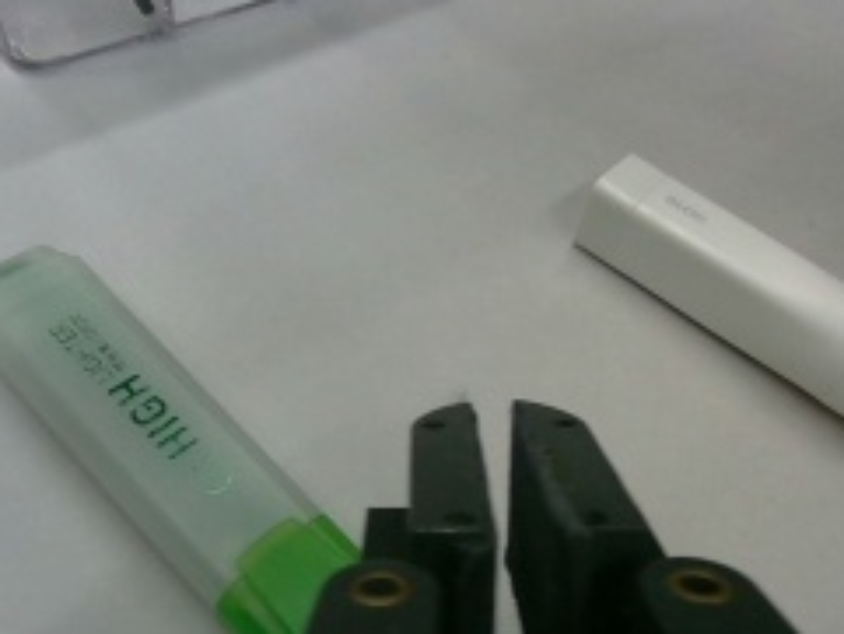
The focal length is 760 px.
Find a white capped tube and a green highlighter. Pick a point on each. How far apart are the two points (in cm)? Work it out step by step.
White capped tube: at (772, 299), depth ≈ 16.7 cm
Green highlighter: at (155, 443), depth ≈ 13.0 cm
Offset in the image plane ≈ 12.6 cm
Depth offset = 16.7 - 13.0 = 3.7 cm
Distance = sqrt(offset in the image plane^2 + depth offset^2) = sqrt(12.6^2 + 3.7^2) = 13.1 cm
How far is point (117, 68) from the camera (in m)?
0.202
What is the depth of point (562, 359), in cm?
17.3
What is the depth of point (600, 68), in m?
0.243
